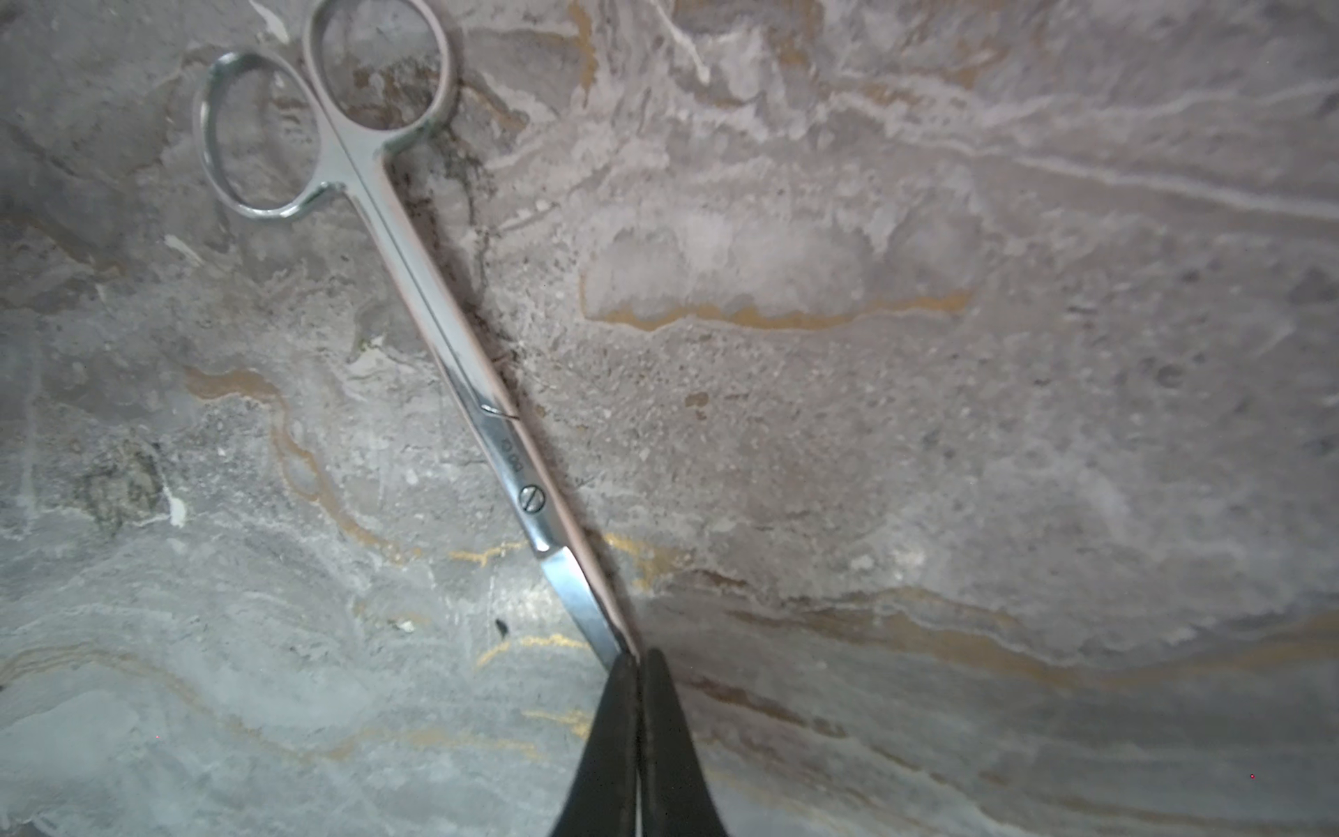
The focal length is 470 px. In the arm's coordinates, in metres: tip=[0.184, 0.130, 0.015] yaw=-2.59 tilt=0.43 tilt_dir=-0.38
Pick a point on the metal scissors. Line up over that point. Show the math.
Metal scissors: at (434, 304)
Going straight down, the gripper lands at: (639, 657)
Offset right in the picture ≈ -0.041 m
Offset up in the picture ≈ 0.070 m
Picture right, in the arm's axes = (cos(yaw), sin(yaw)) = (cos(-2.59), sin(-2.59)) = (-0.852, -0.524)
Picture up, in the arm's axes = (-sin(yaw), cos(yaw)) = (0.524, -0.852)
Move = offset right * picture right + offset up * picture up = -0.041 * (-0.852, -0.524) + 0.070 * (0.524, -0.852) = (0.072, -0.038) m
Target = tip + move = (0.184, 0.130) + (0.072, -0.038) = (0.256, 0.092) m
Length of the move = sqrt(0.072^2 + (-0.038)^2) = 0.081 m
Lined up before the move (within 0.02 m)? 0.081 >= 0.02, so no
